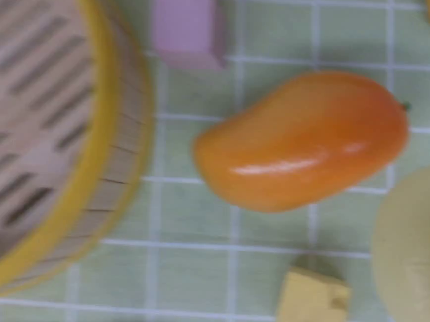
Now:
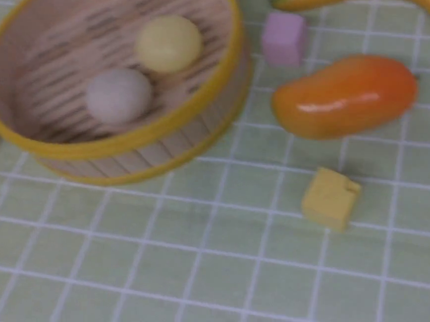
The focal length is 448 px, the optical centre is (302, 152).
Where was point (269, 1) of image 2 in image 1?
out of view
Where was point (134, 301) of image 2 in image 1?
out of view
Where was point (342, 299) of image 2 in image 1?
out of view
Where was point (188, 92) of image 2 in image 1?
[64, 153]
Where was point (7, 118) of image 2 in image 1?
out of view
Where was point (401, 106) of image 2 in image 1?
[391, 159]
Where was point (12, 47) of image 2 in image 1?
out of view
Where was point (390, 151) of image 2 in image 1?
[375, 205]
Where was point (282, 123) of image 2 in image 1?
[219, 194]
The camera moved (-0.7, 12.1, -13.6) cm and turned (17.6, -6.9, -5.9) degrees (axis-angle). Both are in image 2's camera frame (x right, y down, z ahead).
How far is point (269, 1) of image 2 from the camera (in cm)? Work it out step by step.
In image 1: out of view, so can't triangulate
Depth by eye ≈ 47.8 cm
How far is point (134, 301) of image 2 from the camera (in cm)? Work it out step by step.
In image 1: out of view, so can't triangulate
Depth by eye ≈ 34.6 cm
